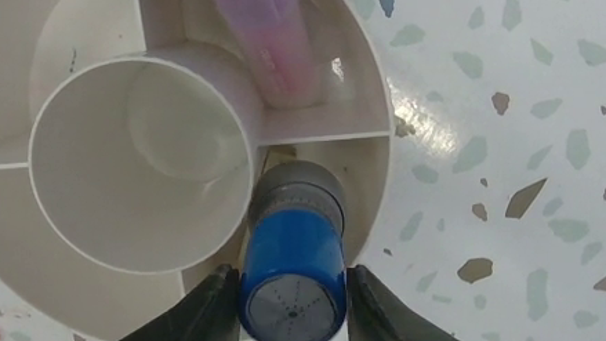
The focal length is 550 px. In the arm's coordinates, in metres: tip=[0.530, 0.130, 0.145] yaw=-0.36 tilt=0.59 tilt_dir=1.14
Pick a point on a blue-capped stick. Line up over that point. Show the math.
Blue-capped stick: at (293, 243)
Going straight down, the gripper lands at: (291, 269)
Error right in the picture ≈ 0.000 m
Error up in the picture ≈ 0.012 m
Picture right, in the arm's axes = (cos(yaw), sin(yaw)) = (cos(-0.36), sin(-0.36)) = (0.936, -0.352)
Picture up, in the arm's axes = (-sin(yaw), cos(yaw)) = (0.352, 0.936)
Move = error right × picture right + error up × picture up = 0.000 × (0.936, -0.352) + 0.012 × (0.352, 0.936) = (0.004, 0.011) m
Target = tip + move = (0.530, 0.130) + (0.004, 0.011) = (0.534, 0.141) m
Length of the move = √(0.004² + 0.011²) = 0.012 m
Lined up already (within 0.02 m)? 0.012 < 0.02, so yes
